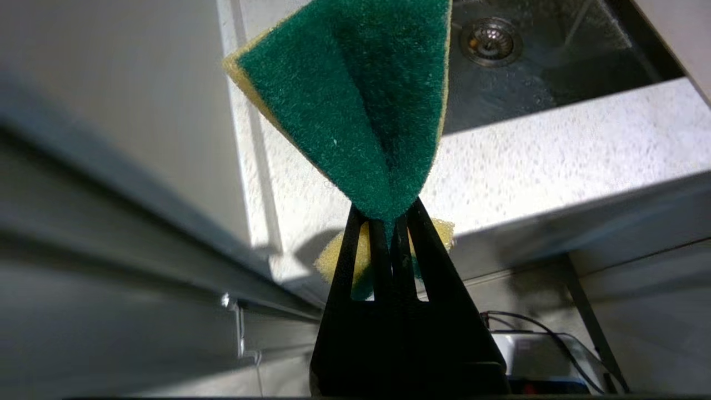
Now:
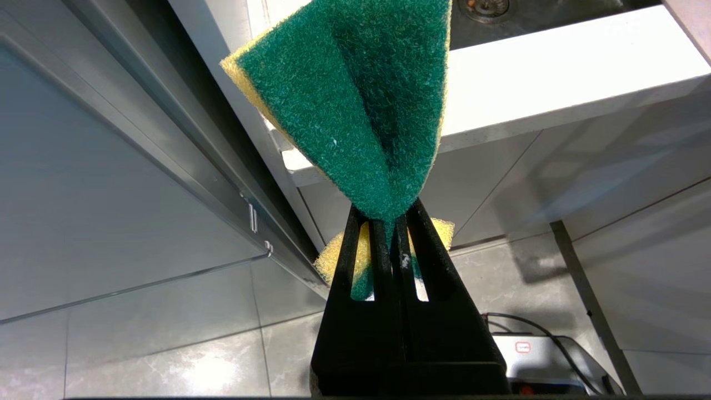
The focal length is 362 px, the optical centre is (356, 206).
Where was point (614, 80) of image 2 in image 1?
[636, 169]
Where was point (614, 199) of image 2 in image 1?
[622, 239]
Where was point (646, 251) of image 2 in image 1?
[658, 296]
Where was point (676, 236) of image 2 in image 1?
[691, 286]
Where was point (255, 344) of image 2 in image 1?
[252, 384]
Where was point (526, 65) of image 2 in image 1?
[539, 151]
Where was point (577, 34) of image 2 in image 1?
[593, 113]
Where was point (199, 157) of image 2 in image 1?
[172, 314]
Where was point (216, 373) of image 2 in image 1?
out of view
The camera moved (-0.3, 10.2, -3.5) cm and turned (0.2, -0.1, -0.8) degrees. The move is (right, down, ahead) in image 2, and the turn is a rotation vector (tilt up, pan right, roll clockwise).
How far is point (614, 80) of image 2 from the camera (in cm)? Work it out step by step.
Match in image 1: (636, 169)
Lens distortion: small
With the camera's turn undone = (636, 169) rotated by (-0.2, 0.1, 0.8) degrees = (637, 174)
Shift in y = 174 - 80 = 94 px
Pixels from centre = 174 - 206 = -32 px
Depth = (focal length · move down - pixels from centre · move ahead) / shift = (362 · 10.2 - (-32) · (-3.5)) / 94 = (3692.4 - 112) / 94 = 3580.4 / 94 = 38.1 cm
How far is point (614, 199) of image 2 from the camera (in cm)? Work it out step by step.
Match in image 1: (622, 239)
Lens distortion: small
With the camera's turn undone = (622, 239) rotated by (-0.2, 0.1, 0.8) degrees = (623, 244)
Shift in y = 244 - 199 = 45 px
Pixels from centre = 244 - 206 = 38 px
Depth = (focal length · move down - pixels from centre · move ahead) / shift = (362 · 10.2 - 38 · (-3.5)) / 45 = (3692.4 - (-133)) / 45 = 3825.4 / 45 = 85.0 cm
